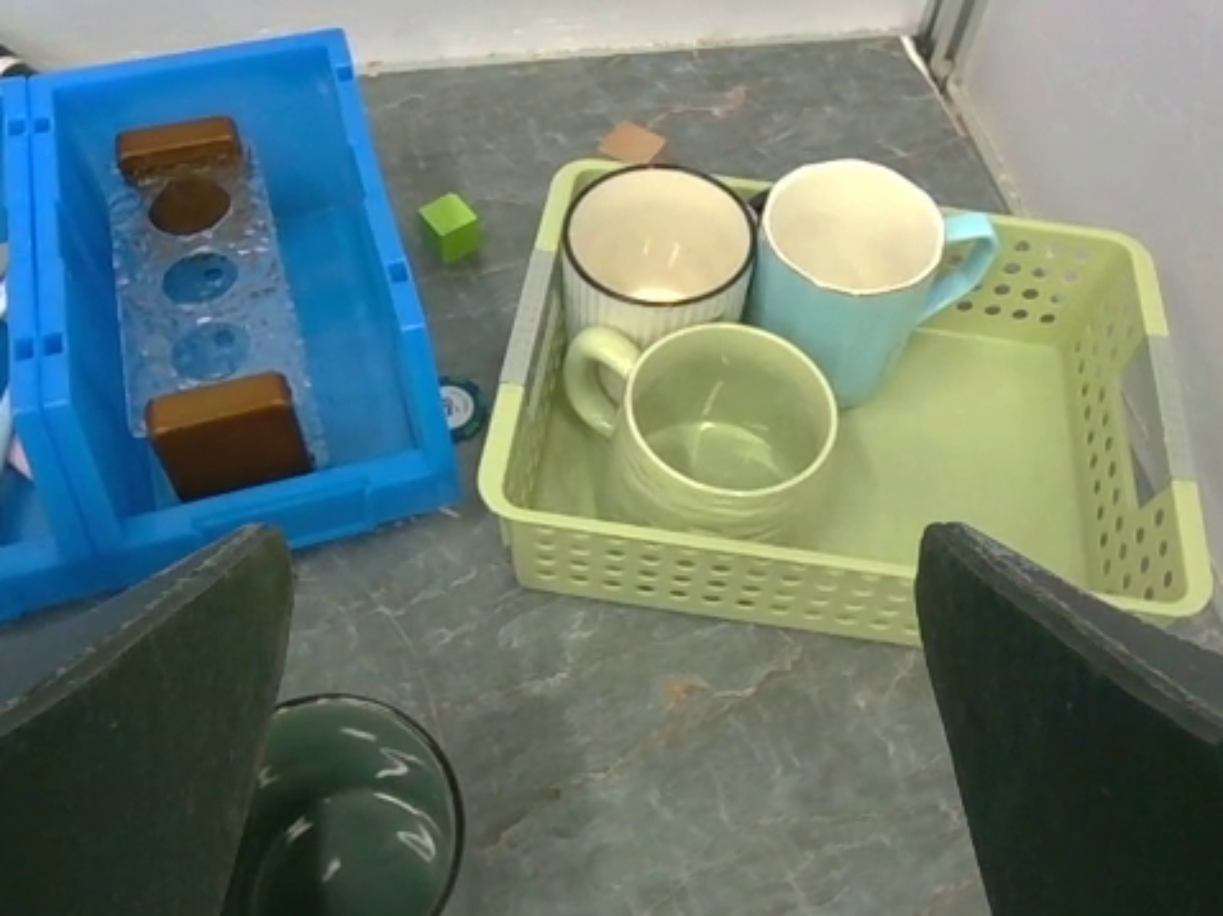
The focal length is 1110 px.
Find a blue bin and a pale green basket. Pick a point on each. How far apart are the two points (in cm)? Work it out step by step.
Blue bin: pixel (277, 83), depth: about 55.8 cm
Pale green basket: pixel (1014, 436), depth: about 57.0 cm
Gap across the image: about 41.7 cm
Depth gap = 57.0 - 55.8 = 1.2 cm
Total distance = sqrt(gap across the image^2 + depth gap^2) = sqrt(41.7^2 + 1.2^2) = 41.7 cm
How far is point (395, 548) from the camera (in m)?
0.519
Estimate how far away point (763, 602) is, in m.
0.483
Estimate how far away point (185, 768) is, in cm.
11.2
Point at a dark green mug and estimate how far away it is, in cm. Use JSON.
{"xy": [344, 914], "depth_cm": 40.1}
